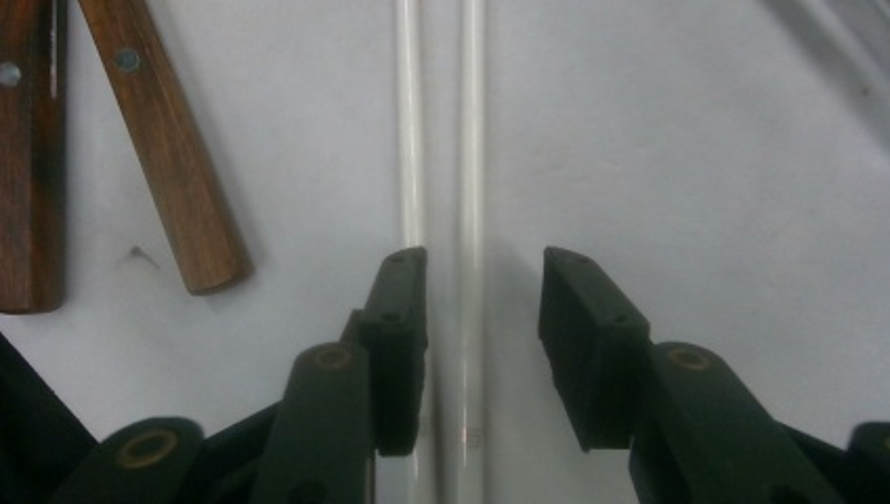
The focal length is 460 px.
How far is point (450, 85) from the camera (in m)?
0.122
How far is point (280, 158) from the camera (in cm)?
12.5
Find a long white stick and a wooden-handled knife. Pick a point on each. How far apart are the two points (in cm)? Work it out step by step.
Long white stick: at (471, 471), depth ≈ 12.5 cm
Wooden-handled knife: at (171, 152), depth ≈ 11.4 cm
Offset across the image ≈ 11.5 cm
Depth offset = 12.5 - 11.4 = 1.1 cm
Straight-line distance = sqrt(offset across the image^2 + depth offset^2) = sqrt(11.5^2 + 1.1^2) = 11.6 cm
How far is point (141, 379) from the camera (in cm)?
12.8
